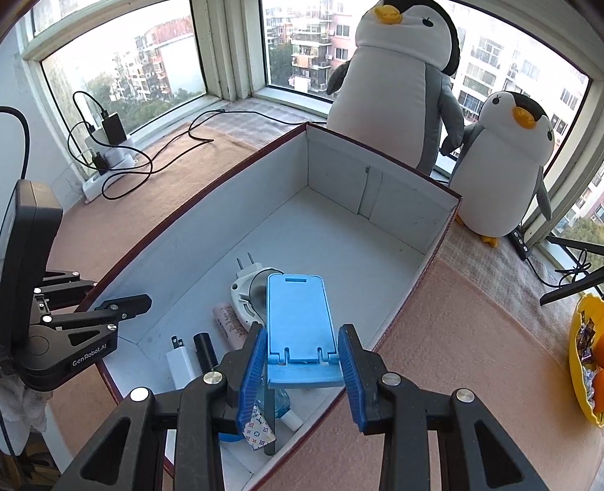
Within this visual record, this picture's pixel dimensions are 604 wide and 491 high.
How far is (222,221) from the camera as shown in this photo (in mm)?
249

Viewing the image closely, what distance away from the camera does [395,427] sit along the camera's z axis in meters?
0.051

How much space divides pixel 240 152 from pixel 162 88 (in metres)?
0.325

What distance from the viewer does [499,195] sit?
0.793 ft

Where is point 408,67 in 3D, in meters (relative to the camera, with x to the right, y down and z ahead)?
(0.126, -0.218, 0.226)

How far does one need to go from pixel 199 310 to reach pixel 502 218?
0.394 meters

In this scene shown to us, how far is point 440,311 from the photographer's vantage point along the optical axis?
243 mm

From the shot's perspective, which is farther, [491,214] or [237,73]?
[237,73]

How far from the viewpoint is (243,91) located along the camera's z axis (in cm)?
54.7

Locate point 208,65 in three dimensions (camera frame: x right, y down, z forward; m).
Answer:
(-0.231, -0.460, 0.481)

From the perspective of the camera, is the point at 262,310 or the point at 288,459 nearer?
the point at 288,459

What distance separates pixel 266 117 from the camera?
1.540 feet

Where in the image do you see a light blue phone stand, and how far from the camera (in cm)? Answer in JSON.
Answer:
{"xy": [298, 321], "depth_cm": 12.3}

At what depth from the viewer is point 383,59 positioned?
0.778 feet

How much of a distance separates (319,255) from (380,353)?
0.128m

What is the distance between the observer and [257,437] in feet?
0.512

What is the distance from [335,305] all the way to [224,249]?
0.138 m

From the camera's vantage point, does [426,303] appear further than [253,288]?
Yes
